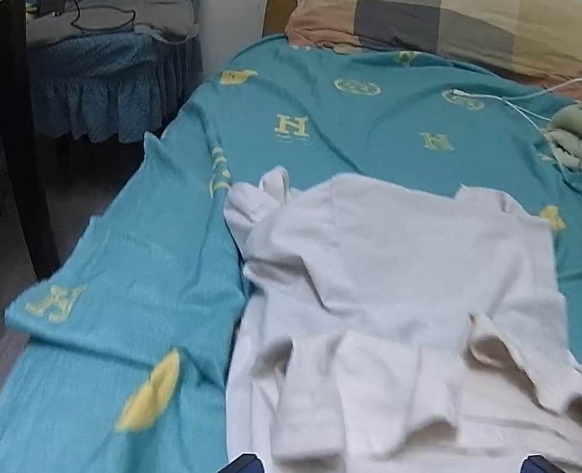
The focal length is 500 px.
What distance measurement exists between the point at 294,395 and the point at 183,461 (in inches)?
3.07

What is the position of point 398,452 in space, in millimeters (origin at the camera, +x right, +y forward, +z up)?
(53, 235, -110)

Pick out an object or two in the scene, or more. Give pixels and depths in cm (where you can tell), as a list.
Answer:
- blue-covered chair (73, 58): 92.5 cm
- teal bed sheet (362, 124): 65.5 cm
- plaid pillow (441, 11): 95.1 cm
- white shirt (409, 292): 33.7 cm
- white cable (511, 100)

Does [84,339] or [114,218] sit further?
[114,218]

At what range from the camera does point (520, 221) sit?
400 mm

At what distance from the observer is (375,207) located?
367mm

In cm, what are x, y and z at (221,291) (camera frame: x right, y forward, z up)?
(-5.1, 36.1, -3.8)

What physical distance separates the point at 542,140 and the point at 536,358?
0.58 m

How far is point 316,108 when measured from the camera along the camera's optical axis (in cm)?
68.0

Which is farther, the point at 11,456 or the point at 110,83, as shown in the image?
the point at 110,83

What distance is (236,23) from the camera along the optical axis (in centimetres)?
128.5

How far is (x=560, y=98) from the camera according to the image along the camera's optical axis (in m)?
0.89

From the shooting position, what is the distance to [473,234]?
0.37 metres

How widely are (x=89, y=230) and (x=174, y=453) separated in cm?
26.7

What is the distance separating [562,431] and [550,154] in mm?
609

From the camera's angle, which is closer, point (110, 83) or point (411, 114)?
point (411, 114)

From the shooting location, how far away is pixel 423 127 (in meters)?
0.67

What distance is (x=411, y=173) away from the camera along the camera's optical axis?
559 mm
